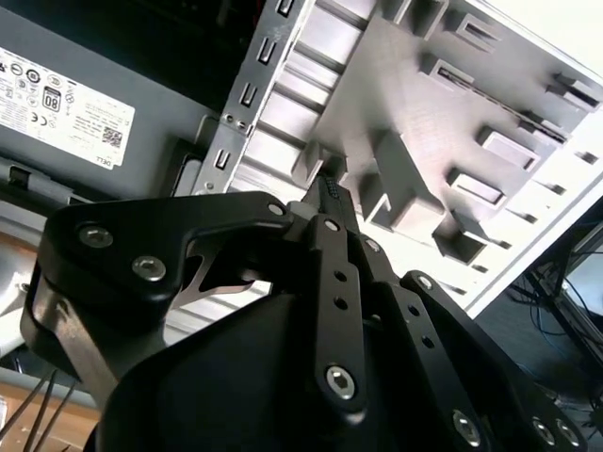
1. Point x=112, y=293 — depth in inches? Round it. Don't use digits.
three inches
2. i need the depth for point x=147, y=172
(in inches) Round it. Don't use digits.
nine inches
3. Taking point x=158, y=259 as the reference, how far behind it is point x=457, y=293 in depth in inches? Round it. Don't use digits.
fifteen inches
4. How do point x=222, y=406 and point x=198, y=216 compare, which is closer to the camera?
point x=222, y=406
